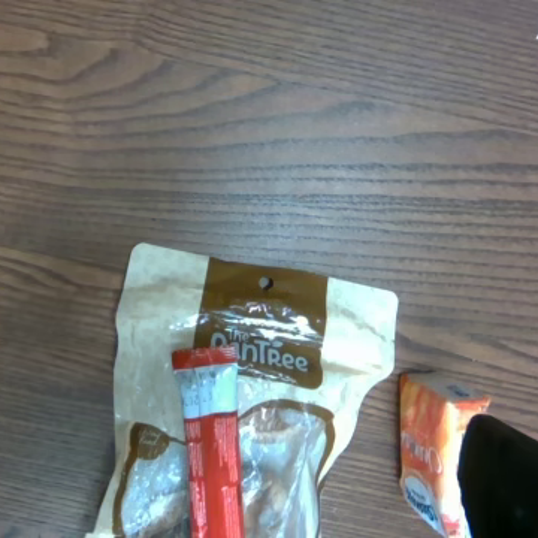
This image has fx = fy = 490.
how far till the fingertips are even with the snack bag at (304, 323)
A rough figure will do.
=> 15 cm forward.
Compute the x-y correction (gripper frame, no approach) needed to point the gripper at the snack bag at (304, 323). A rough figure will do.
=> Shift 6 cm to the right and 7 cm down.
